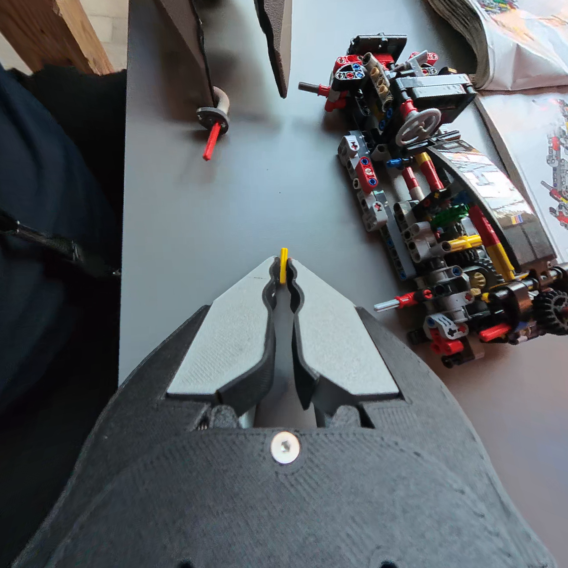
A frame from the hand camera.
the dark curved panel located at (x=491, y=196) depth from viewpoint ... 0.120 meters
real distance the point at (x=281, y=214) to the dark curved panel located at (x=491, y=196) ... 0.116 meters
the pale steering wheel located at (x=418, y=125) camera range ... 0.134 meters
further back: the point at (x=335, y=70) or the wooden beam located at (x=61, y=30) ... The wooden beam located at (x=61, y=30)
